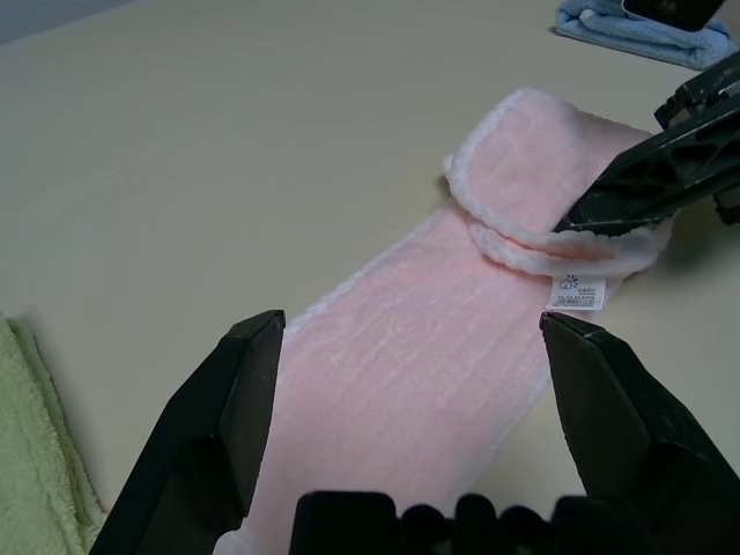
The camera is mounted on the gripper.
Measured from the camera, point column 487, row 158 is 285mm away.
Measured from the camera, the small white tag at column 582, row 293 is 233mm away.
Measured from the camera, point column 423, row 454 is 196mm away.
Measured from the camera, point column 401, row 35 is 542mm away.
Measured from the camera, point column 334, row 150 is 379mm away.
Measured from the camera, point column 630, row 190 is 184mm away.
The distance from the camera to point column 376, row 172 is 348mm.
